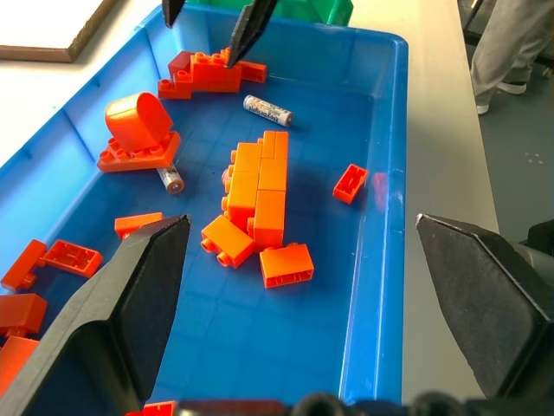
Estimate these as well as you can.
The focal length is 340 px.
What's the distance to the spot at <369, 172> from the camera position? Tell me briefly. Approximately 10.4 inches.
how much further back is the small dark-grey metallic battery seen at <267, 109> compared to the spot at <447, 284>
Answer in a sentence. Depth difference is 8.2 inches.
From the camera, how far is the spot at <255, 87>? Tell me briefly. Estimated at 12.9 inches.
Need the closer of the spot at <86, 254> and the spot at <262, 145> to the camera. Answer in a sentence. That's the spot at <86, 254>.
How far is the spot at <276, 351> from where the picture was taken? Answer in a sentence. I'd say 7.5 inches.
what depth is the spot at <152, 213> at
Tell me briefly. Roughly 8.8 inches from the viewpoint.
